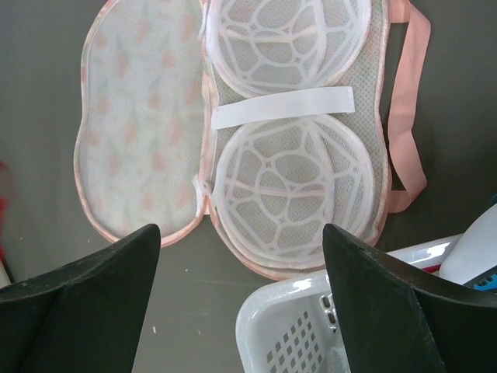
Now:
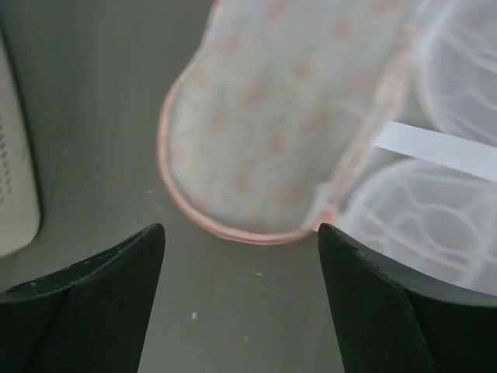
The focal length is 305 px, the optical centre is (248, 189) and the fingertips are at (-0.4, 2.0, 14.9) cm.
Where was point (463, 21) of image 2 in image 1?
[234, 18]
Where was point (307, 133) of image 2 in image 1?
[175, 143]
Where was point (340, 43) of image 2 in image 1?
[171, 69]
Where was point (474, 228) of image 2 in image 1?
[313, 158]
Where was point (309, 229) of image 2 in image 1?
[201, 214]
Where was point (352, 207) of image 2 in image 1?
[215, 182]
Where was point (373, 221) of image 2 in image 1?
[239, 186]
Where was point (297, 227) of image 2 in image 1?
[194, 216]
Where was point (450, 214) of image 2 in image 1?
[292, 155]
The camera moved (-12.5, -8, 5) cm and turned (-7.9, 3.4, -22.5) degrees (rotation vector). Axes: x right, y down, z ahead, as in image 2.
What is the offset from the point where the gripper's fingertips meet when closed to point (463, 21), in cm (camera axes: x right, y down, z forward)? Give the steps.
Match in image 1: (234, 18)
Lens distortion: small
With the camera's turn undone = (234, 18) rotated by (7.9, -3.4, 22.5) degrees = (296, -36)
Shift in x = 296 − 463 = -167 px
Pixels from centre = 296 − 248 = 48 px
Depth = (focal length × move right − pixels from centre × move ahead) ÷ shift = (305 × (-12.5) − 48 × 5) ÷ (-167) = (-3812.5 − 240) ÷ (-167) = -4052.5 ÷ (-167) = 24.3 cm
Right of the camera ≈ 17.4 cm
Down from the camera ≈ -13.5 cm
From the fingertips = (right, down, depth) − fingertips = (17.4, -13.5, 24.3) − (-0.4, 2.0, 14.9) = (17.8, -15.5, 9.4) cm
Between the fingers? no
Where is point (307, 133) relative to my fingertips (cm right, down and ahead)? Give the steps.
Match in image 1: (175, 143)
Lens distortion: small
With the camera's turn undone = (175, 143) rotated by (7.9, -3.4, 22.5) degrees = (186, 69)
Shift in x = 186 − 307 = -121 px
Pixels from centre = 186 − 248 = -62 px
Depth = (focal length × move right − pixels from centre × move ahead) ÷ shift = (305 × (-12.5) − (-62) × 5) ÷ (-121) = (-3812.5 − (-310)) ÷ (-121) = -3502.5 ÷ (-121) = 28.9 cm
Right of the camera = (x − centre x) × depth ÷ focal length = (307 − 248) × 28.9 ÷ 305 = 5.6 cm
Down from the camera = (y − centre y) × depth ÷ focal length = (133 − 189) × 28.9 ÷ 305 = -5.3 cm
From the fingertips = (right, down, depth) − fingertips = (5.6, -5.3, 28.9) − (-0.4, 2.0, 14.9) = (6.0, -7.3, 14.0) cm
Between the fingers? no
